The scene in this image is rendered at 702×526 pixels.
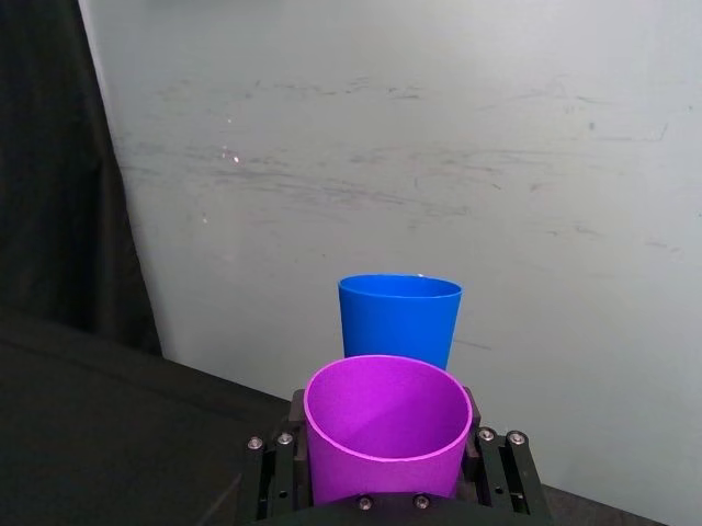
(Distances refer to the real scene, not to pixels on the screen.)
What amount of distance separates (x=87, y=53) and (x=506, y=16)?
2.225 feet

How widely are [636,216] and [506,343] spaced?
0.725ft

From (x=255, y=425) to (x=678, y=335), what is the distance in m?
0.468

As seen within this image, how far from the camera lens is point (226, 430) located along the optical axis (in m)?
0.375

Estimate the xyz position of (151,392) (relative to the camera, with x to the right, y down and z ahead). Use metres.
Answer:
(-0.195, 0.127, 0.422)

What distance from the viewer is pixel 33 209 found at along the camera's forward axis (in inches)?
27.00

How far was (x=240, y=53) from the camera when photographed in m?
0.629

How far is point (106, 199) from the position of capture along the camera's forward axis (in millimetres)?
795

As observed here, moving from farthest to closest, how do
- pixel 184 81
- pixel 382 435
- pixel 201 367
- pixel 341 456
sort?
1. pixel 201 367
2. pixel 184 81
3. pixel 382 435
4. pixel 341 456

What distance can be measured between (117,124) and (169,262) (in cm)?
27.3

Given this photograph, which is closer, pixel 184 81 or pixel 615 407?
pixel 615 407

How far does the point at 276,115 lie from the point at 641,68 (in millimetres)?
449

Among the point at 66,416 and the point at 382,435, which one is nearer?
the point at 382,435

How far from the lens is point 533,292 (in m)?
0.541

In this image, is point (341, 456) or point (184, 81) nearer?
point (341, 456)

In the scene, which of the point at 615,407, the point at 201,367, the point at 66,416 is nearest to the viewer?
the point at 66,416

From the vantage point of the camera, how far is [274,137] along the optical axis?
2.126 feet

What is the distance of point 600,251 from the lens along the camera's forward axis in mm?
491

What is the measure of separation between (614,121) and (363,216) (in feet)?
1.050

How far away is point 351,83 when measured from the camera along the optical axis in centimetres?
56.6

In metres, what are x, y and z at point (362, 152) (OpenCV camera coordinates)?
(0.017, -0.152, 0.590)

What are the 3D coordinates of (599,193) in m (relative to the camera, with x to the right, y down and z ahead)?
(0.275, -0.078, 0.473)

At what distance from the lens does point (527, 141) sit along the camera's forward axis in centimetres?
49.1
